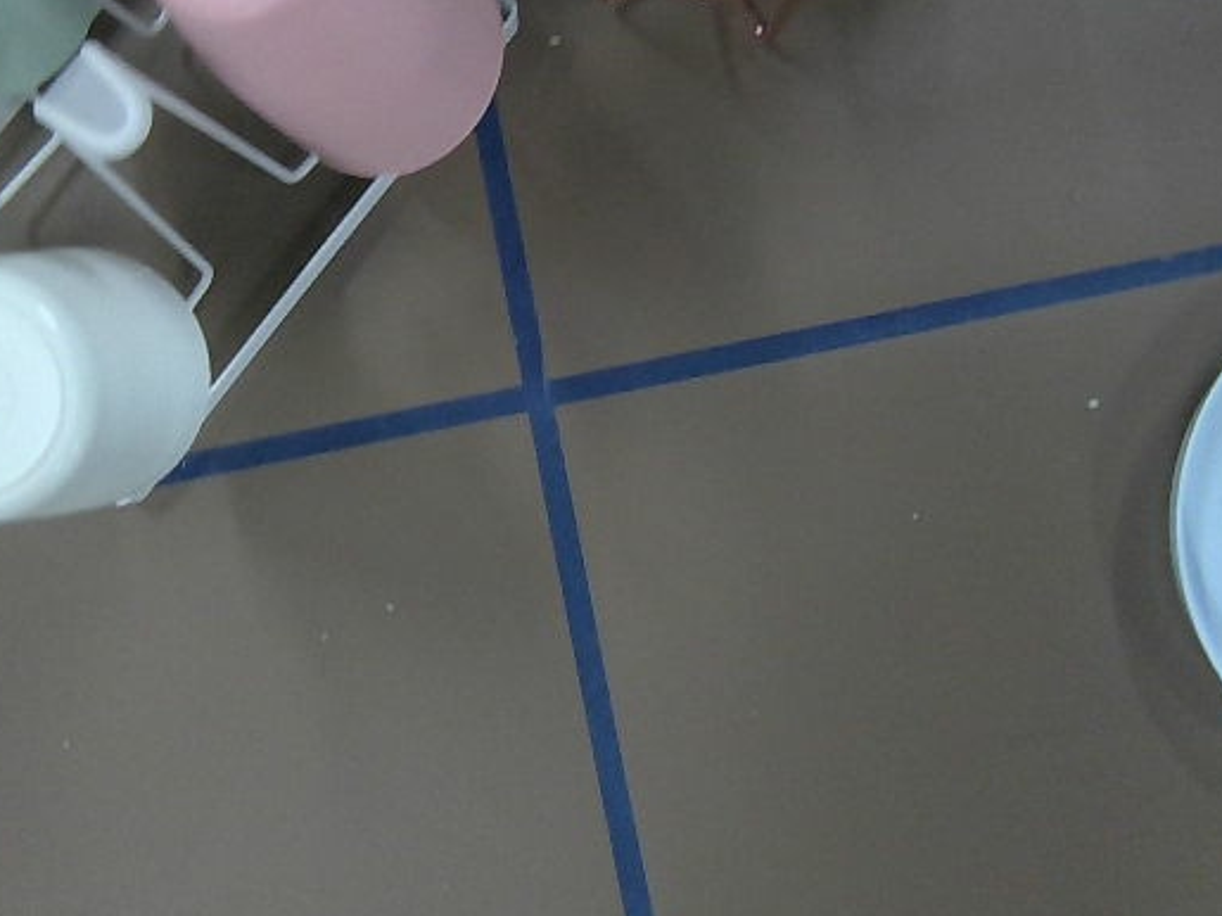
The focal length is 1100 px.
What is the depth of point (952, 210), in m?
0.42
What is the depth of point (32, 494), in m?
0.26
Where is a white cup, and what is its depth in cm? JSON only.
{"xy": [15, 385], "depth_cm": 25.6}
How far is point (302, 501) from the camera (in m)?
0.41
